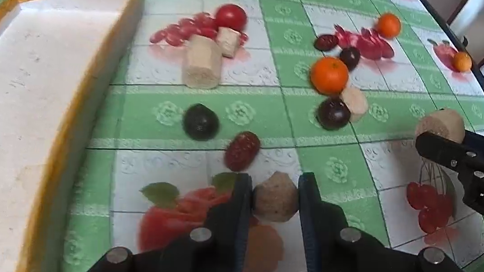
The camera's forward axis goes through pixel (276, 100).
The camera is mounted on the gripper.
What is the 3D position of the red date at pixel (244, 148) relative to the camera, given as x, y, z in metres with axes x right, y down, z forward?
[-0.019, 0.025, 0.182]
